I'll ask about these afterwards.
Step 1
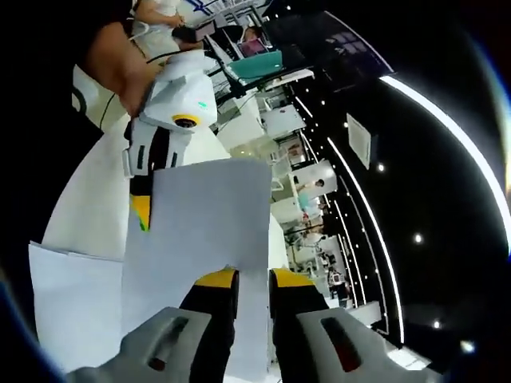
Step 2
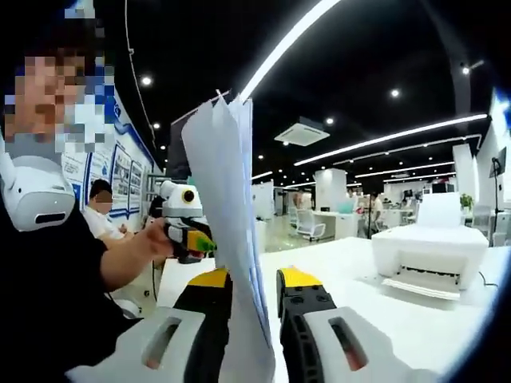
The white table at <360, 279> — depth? 1.3 ft.
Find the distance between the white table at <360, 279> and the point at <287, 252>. 1.4 ft.
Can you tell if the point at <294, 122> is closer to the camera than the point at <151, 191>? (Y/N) Y.
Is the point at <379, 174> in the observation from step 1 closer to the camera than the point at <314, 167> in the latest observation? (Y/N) Y.
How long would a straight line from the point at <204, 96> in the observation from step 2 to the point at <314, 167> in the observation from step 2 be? 13.9 ft.
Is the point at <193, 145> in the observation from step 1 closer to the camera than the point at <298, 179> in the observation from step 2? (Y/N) Y.
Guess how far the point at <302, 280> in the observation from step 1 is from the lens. 0.3 ft.
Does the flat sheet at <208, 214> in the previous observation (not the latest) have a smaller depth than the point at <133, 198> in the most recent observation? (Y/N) Y.
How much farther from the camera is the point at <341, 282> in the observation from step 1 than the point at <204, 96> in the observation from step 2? 6.9 ft.
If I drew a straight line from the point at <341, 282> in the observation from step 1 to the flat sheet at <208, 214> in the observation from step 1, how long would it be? 20.8 ft.
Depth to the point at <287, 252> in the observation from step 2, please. 2.6 ft.
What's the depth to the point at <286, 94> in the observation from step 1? 16.6 ft.
